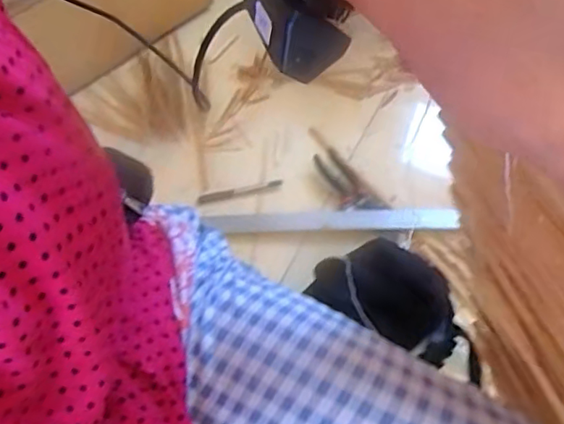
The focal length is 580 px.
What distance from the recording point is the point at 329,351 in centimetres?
39.7

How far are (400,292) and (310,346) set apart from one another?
0.392 metres

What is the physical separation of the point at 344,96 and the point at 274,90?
0.424 feet

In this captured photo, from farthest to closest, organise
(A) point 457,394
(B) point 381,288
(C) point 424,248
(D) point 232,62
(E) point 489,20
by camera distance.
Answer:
1. (D) point 232,62
2. (C) point 424,248
3. (B) point 381,288
4. (A) point 457,394
5. (E) point 489,20

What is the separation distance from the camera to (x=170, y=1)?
1095mm

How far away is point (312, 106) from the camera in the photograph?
1049 mm

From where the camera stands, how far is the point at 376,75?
1.092 m

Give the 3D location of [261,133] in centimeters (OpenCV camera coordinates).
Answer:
(-3.5, -13.7, 100.2)

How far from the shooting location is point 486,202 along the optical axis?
0.348 metres

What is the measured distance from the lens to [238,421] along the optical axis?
0.404 metres

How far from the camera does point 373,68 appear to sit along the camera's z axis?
109.6cm

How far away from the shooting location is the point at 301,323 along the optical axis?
0.419 meters

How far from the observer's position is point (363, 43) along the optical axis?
1.105m

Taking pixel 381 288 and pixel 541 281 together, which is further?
pixel 381 288

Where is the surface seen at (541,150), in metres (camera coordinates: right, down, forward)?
(0.069, -0.016, 0.153)

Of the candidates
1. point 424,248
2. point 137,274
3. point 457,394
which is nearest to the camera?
point 457,394

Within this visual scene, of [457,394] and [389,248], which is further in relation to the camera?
[389,248]

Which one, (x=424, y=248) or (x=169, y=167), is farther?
(x=169, y=167)

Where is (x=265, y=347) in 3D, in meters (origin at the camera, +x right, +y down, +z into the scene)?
(-0.012, 0.095, 0.405)

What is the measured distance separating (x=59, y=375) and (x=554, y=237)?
0.260m

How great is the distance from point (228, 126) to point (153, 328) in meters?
0.660

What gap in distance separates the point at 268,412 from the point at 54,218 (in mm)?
202
